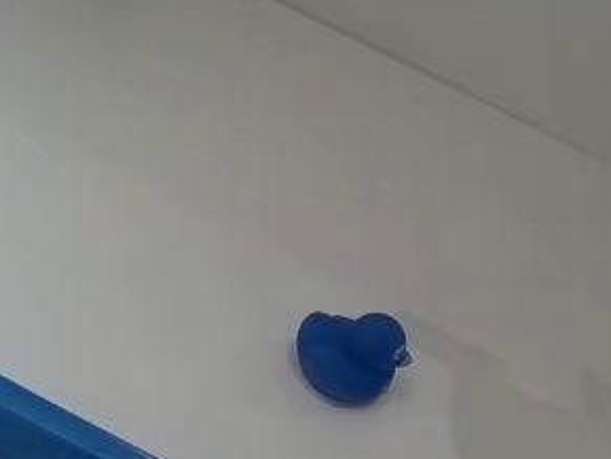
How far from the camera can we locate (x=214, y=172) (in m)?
0.493

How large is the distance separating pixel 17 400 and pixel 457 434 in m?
0.220

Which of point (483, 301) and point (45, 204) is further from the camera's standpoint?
point (483, 301)

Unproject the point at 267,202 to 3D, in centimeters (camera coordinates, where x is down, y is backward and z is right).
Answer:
(-1.5, -48.7, -2.2)

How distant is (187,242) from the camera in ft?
1.449

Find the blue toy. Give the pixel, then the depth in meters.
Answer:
(352, 356), 0.379 meters

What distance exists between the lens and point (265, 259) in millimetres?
451

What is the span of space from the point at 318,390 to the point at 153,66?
26.6 cm

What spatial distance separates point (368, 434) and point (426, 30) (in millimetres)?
374

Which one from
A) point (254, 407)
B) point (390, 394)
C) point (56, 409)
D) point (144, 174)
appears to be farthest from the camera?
point (144, 174)

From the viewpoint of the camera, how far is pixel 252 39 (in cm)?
62.6

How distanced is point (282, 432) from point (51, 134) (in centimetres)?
22.0

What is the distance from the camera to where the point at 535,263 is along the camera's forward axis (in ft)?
1.717

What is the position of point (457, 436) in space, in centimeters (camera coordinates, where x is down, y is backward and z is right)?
(10.1, -39.7, 7.4)

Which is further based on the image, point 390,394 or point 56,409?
point 390,394

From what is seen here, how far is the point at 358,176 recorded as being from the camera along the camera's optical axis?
53.4 cm

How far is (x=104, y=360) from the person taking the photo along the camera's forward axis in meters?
0.368

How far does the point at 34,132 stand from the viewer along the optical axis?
470 millimetres
